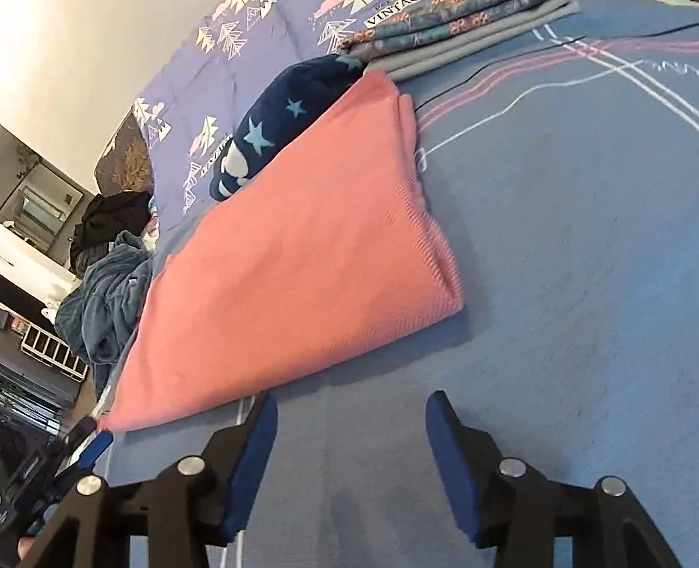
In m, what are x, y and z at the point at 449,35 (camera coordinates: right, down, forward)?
(0.086, -0.216, 0.246)

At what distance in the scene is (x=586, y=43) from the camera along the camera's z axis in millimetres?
188

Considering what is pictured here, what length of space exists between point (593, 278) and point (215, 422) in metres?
0.224

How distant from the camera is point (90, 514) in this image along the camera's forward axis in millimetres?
50

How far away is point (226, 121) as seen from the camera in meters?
0.882

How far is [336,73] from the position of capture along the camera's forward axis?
0.403 meters

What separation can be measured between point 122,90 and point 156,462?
1.585 meters

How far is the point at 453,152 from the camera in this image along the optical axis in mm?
198

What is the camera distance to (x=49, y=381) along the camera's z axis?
3.053 metres

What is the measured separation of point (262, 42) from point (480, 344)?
1014 millimetres

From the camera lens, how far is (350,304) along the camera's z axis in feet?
0.553

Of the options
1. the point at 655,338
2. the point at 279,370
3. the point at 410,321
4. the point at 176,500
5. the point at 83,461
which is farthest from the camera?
the point at 83,461

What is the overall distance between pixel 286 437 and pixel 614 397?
5.66 inches

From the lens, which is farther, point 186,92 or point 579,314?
point 186,92

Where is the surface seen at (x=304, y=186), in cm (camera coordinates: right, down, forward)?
(-3.4, -7.5, 26.8)

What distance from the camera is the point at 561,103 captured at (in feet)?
0.538

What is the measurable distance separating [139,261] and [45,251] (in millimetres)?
2949

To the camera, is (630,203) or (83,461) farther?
(83,461)

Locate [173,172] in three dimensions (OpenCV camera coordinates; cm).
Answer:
(-58.7, -38.2, 106.3)

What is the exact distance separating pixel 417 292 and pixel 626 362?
0.088m

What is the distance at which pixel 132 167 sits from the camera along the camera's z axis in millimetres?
1224

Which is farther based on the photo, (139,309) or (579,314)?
(139,309)

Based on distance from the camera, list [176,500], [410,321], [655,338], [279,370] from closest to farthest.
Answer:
1. [176,500]
2. [655,338]
3. [410,321]
4. [279,370]
